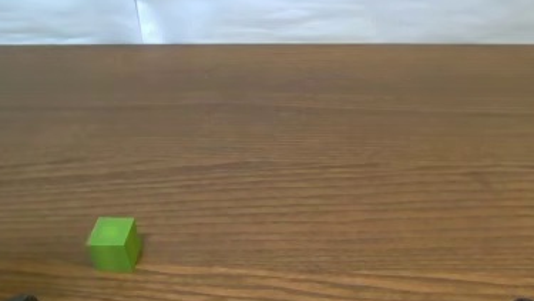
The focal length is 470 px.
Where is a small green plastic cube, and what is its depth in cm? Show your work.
Location: (113, 244)
Endpoints: (87, 244), (140, 244)
Span in the image = 140 − 87 = 53 px
Actual span ≈ 3.5 cm
Depth = focal length × actual span ÷ span in the image = 470 × 3.5 ÷ 53 = 31.0 cm
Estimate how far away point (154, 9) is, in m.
0.614
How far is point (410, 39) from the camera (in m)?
0.620
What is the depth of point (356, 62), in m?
0.576
